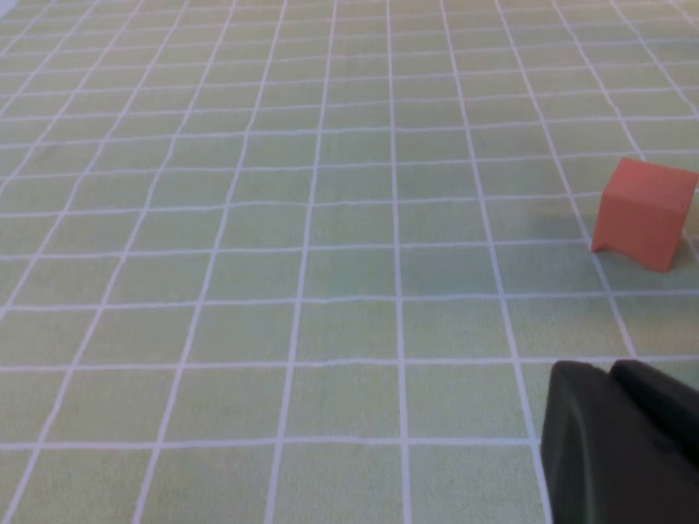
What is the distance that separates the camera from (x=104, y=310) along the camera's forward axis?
33.5cm

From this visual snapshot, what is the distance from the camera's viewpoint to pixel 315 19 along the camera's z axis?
0.614 meters

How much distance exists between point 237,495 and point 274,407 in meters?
0.041

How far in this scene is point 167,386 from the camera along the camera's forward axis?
0.294 metres

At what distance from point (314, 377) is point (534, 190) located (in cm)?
17.9

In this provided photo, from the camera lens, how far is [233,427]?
0.275m

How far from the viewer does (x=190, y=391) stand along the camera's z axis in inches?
11.45

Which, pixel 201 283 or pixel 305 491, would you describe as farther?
pixel 201 283

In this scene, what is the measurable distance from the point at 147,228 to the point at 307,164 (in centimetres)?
10.8

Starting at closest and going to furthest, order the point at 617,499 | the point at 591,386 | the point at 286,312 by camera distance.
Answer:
the point at 617,499 → the point at 591,386 → the point at 286,312

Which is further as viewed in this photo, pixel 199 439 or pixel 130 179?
pixel 130 179

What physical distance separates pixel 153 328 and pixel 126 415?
0.168 feet

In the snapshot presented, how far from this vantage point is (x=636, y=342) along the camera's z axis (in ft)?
0.956

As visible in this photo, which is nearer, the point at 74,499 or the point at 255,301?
the point at 74,499

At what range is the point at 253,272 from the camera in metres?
0.348

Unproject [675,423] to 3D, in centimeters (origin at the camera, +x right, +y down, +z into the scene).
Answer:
(4.3, 2.0, 8.7)

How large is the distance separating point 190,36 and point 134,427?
1.425ft

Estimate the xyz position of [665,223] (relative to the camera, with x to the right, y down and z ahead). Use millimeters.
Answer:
(148, -22, 307)

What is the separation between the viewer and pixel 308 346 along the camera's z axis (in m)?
0.305

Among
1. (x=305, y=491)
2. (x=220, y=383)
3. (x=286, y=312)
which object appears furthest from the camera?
(x=286, y=312)

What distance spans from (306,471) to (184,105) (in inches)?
13.25

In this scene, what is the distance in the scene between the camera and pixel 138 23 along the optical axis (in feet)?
2.111

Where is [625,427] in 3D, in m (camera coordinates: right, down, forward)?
(0.036, 0.020, 0.085)
